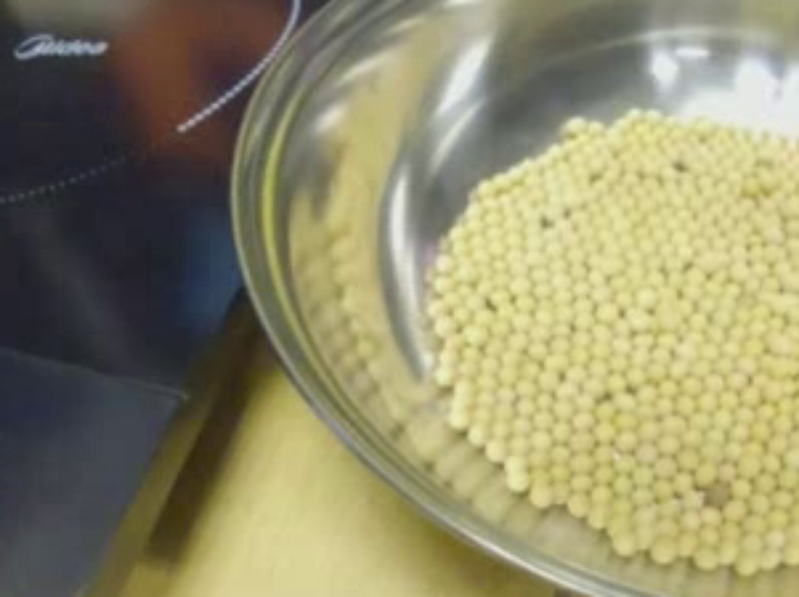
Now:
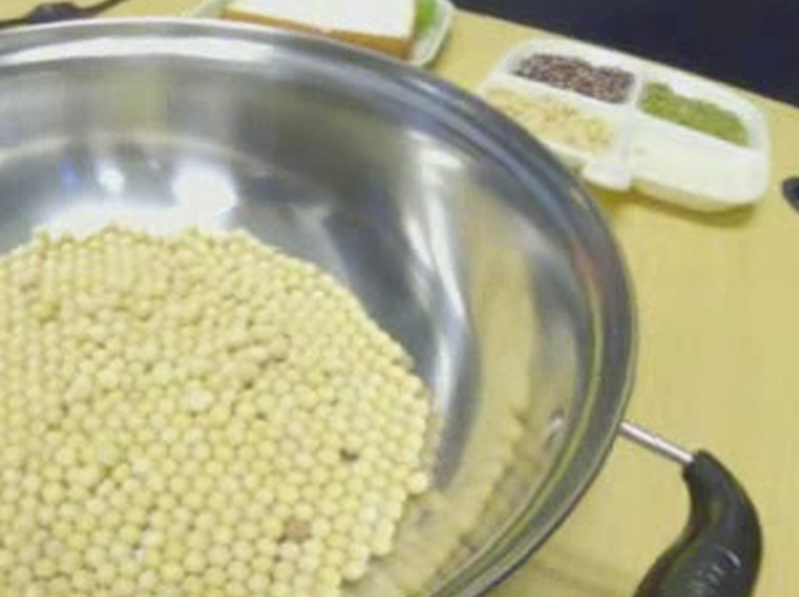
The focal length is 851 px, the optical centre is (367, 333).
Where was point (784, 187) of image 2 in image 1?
out of view
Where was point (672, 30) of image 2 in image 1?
out of view
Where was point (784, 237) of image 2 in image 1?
out of view
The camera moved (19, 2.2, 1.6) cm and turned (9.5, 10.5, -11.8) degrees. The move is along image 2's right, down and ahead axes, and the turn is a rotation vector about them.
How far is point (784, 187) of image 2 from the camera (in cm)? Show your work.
In image 1: out of view, so can't triangulate
Estimated depth ≈ 43.6 cm
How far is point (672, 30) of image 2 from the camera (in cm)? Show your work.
In image 1: out of view, so can't triangulate
Estimated depth ≈ 64.7 cm
